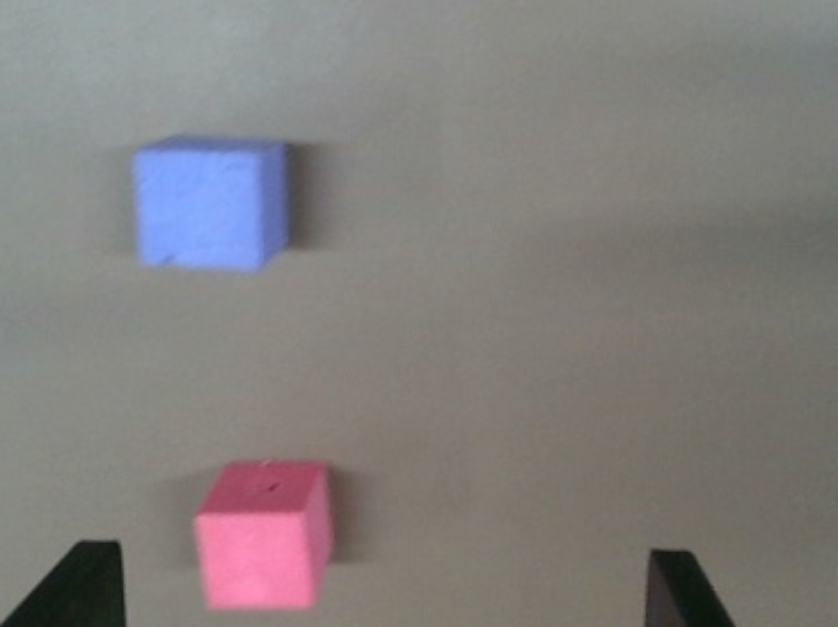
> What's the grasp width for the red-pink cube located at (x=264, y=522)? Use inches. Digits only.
3.1
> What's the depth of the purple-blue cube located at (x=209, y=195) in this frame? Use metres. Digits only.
0.434
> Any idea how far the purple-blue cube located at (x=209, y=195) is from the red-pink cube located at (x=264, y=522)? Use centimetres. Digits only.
18.0
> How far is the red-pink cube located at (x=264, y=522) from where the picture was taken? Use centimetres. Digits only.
47.9
